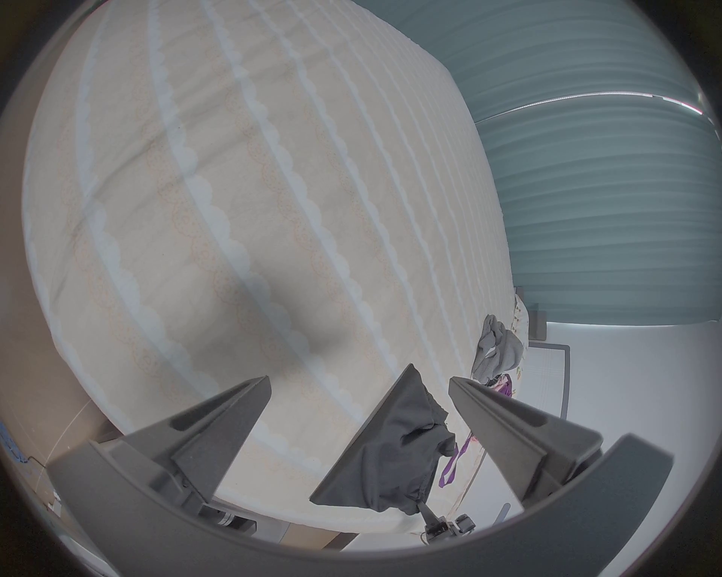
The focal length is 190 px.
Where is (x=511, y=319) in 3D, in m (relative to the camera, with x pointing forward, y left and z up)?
(1.022, -0.946, -0.195)

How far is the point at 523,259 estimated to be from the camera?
1.25m

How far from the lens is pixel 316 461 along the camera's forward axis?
163mm

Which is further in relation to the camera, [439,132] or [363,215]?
[439,132]

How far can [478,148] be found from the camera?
69.8cm

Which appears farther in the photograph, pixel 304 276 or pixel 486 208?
pixel 486 208

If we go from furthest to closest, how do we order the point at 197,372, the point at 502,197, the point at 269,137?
the point at 502,197, the point at 269,137, the point at 197,372

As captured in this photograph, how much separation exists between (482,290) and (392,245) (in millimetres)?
432

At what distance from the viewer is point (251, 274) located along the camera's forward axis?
0.13 metres

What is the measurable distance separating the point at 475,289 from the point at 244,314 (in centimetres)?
52.6

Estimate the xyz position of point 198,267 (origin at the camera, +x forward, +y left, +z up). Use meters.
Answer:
(0.109, 0.110, 0.014)

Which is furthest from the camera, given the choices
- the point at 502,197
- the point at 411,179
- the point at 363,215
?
the point at 502,197

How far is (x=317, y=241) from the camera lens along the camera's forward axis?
172mm

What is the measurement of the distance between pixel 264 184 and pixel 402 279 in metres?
0.19

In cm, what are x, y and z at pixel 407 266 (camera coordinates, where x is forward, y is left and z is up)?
(26.2, -6.4, 3.0)

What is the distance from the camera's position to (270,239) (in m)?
0.14

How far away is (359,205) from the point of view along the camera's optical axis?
0.21 m

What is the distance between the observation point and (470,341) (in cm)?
45.4

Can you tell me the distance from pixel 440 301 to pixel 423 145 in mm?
300

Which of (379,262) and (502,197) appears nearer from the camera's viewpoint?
(379,262)

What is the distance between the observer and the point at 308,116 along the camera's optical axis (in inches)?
6.27

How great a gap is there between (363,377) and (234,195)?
0.702 ft

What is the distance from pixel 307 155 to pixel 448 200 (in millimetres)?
317
